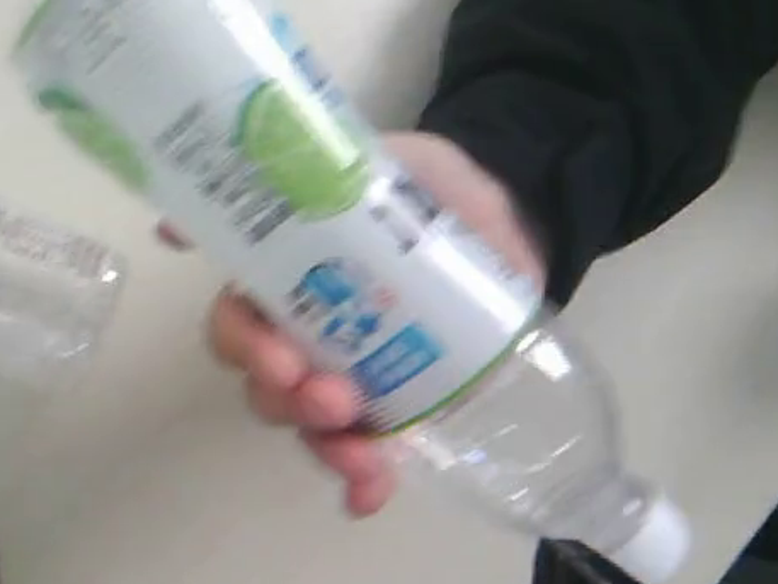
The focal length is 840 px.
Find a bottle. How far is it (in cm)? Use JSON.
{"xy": [203, 101], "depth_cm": 18.2}
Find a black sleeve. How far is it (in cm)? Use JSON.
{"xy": [603, 106], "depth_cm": 34.1}
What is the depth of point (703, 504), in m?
0.469
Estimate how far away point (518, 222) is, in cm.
31.4
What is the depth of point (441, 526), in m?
0.404
